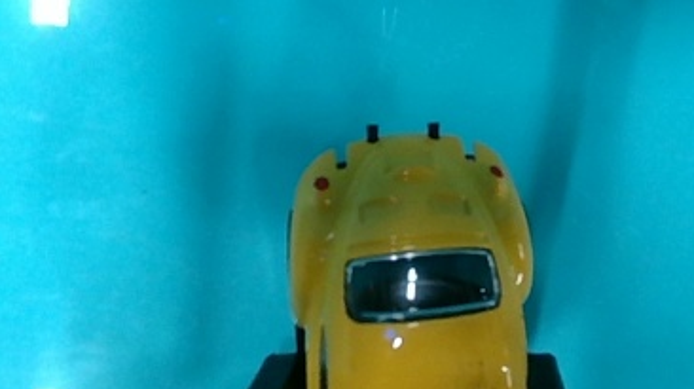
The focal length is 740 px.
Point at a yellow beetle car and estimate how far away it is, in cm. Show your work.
Location: (408, 230)
Edges: (306, 342), (526, 342)
Span in the image = 526 − 306 = 220 px
True span ≈ 3.9 cm
Depth = focal length × true span / span in the image = 740 × 3.9 / 220 = 13.1 cm
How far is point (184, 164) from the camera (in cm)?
15.8
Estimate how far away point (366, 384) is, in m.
0.12
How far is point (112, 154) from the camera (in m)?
0.15
